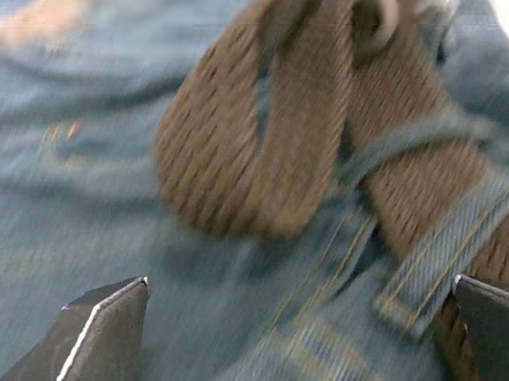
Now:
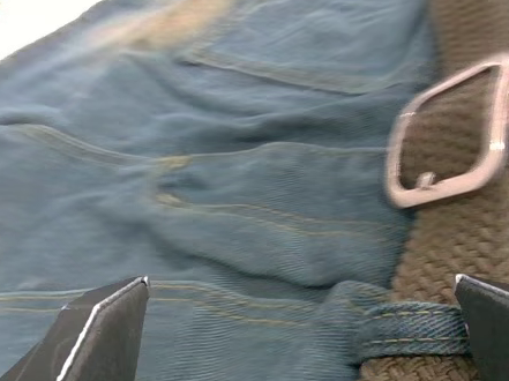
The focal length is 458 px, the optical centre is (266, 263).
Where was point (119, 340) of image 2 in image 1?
on the gripper
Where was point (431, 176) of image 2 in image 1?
moved
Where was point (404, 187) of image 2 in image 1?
moved
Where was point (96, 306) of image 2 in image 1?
on the gripper
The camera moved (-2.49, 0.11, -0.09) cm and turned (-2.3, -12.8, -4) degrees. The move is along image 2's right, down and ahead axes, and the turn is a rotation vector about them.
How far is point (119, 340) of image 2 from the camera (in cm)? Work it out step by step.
Same point in image 1: it moves with the camera, so can't triangulate
Estimated depth: about 8.4 cm
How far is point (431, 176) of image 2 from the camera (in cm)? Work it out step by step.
Same point in image 1: it moved, so can't triangulate
Estimated depth: about 13.9 cm
